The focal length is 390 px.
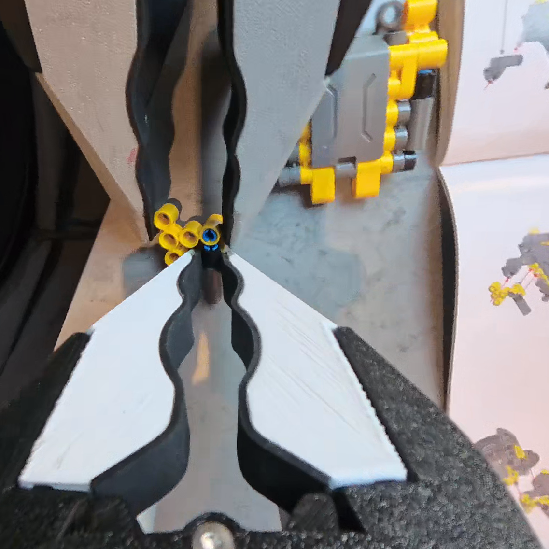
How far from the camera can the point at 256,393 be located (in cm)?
7.8

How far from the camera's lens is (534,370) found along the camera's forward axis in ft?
0.564

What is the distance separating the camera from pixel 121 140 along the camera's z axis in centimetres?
10.4

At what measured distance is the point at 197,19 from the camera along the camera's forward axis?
0.475 ft

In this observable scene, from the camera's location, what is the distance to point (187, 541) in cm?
5.0

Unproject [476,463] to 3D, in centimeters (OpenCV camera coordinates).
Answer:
(3.3, 3.3, 7.1)

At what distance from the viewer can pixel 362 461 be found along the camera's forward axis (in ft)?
0.223

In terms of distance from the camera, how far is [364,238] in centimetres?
16.3

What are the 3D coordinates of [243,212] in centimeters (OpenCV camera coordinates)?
(-1.2, -2.0, 12.8)

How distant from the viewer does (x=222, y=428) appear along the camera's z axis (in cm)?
16.5

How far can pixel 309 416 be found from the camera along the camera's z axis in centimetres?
7.5
